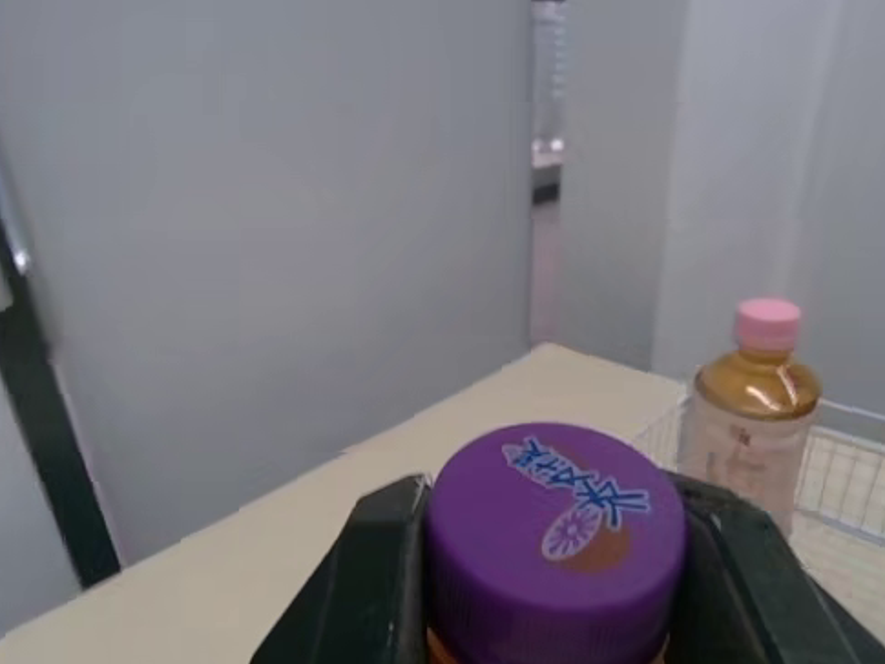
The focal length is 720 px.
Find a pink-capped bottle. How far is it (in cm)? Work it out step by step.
Position in the image: (754, 396)
Edges: (691, 395), (812, 422)
Size in the image = √((812 − 691)² + (422 − 395)²) = 124 px
Real size ≈ 5.9 cm
Distance from the camera = focal length × real size / size in the image = 720 × 5.9 / 124 = 34.3 cm
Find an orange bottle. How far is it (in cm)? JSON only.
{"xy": [555, 528], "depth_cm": 8.0}
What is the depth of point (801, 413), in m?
0.349
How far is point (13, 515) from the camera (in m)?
0.685
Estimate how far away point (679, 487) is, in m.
0.088
